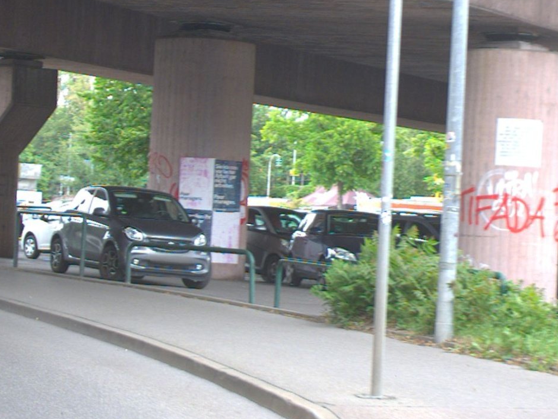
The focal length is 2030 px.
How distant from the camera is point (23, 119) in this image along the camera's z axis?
48278 mm

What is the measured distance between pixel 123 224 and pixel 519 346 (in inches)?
591

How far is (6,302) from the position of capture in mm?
25101

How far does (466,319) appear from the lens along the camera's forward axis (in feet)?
64.0

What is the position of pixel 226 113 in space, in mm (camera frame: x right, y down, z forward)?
(-1026, -1863, 39588)

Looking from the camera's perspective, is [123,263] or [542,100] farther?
[542,100]

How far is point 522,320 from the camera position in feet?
64.5

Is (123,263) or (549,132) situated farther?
(549,132)

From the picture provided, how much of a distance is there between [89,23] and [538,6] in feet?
57.1

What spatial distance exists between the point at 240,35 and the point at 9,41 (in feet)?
30.2

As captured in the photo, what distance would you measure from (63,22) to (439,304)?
1167 inches

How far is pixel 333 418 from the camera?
1271 cm

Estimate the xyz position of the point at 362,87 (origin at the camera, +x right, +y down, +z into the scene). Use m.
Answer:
(2.31, -3.37, 56.42)

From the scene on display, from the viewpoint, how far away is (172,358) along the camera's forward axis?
17.8 m

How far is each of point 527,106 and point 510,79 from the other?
54 cm

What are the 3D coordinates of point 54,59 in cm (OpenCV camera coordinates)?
(-536, -357, 4859)

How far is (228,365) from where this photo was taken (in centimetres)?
1613

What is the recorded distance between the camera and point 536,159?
35.1 m

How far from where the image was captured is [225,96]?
39.6m

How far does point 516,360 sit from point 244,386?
331 centimetres
